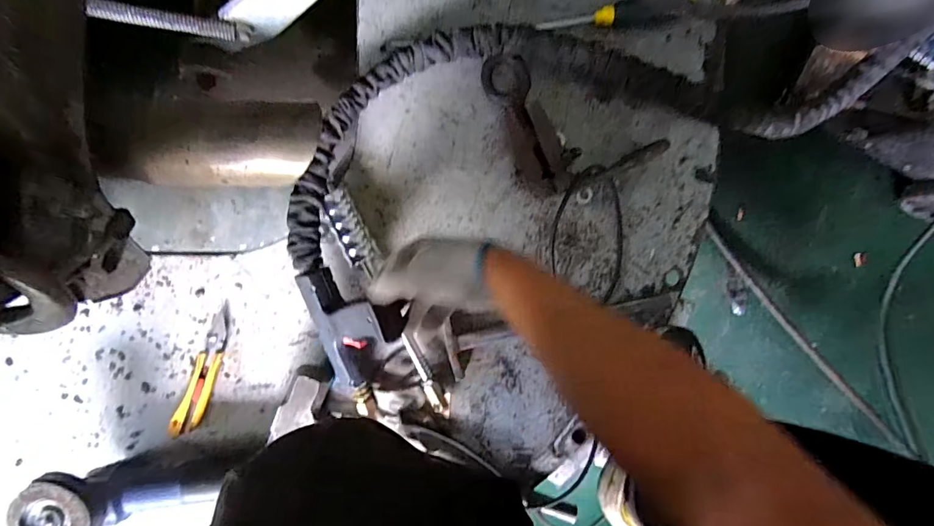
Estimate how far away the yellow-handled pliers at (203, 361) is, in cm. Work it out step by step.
Opposite edges: (228, 302), (172, 437)
Actual size across the line of sight ≈ 20.4 cm
Size in the image = √((228 − 172)² + (437 − 302)²) = 146 px
Focal length ≈ 450 px
Distance from the camera = focal length × actual size ÷ size in the image = 450 × 20.4 ÷ 146 = 62.9 cm
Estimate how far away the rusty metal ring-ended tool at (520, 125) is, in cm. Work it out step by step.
Opposite edges: (498, 53), (552, 195)
Actual size across the line of sight ≈ 20.0 cm
Size in the image = √((552 − 498)² + (195 − 53)²) = 152 px
Distance from the camera = focal length × actual size ÷ size in the image = 450 × 20.0 ÷ 152 = 59.2 cm
